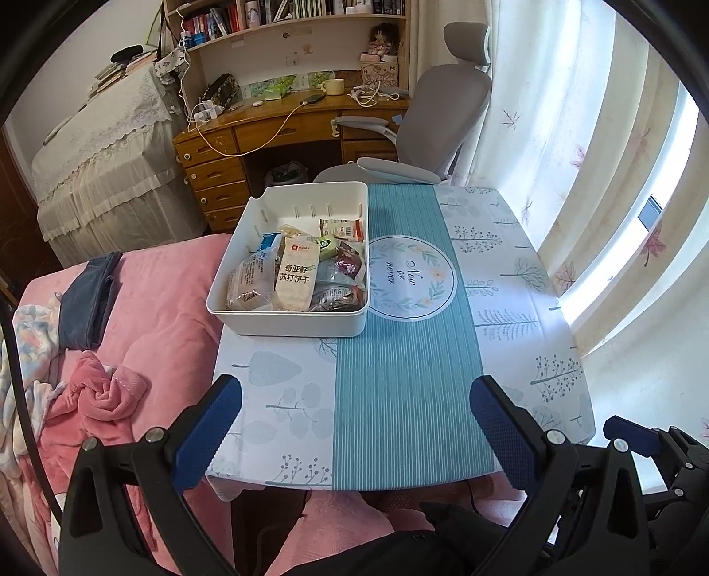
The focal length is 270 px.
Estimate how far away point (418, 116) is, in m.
0.819
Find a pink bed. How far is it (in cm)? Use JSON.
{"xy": [146, 310], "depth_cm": 62.9}
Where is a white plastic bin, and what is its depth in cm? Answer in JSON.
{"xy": [248, 321], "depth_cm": 37.8}
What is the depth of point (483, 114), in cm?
53.4
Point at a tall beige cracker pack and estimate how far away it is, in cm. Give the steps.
Pixel: (295, 275)
Opposite edges: (289, 311), (304, 236)
Span in pixels = sqrt((304 - 289)^2 + (311 - 236)^2) = 76 px
Real span ≈ 11.5 cm
Depth = focal length * real span / span in pixels = 270 * 11.5 / 76 = 40.9 cm
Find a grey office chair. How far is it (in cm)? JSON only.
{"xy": [434, 115], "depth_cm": 72.0}
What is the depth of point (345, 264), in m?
0.394
